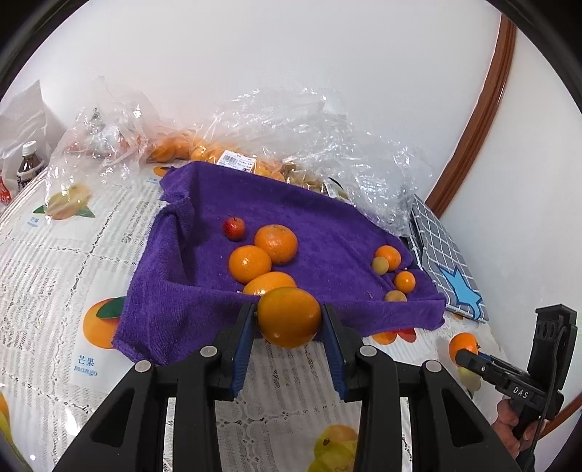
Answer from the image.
### the camera and the smooth orange at (x=288, y=316) more than 48 mm apart? True or false?
True.

### How far is the spot at pixel (x=380, y=298) from where the picture was taken in millimeters?
251

### Distance of the spot at pixel (x=384, y=243) from the lens in millimeters?
355

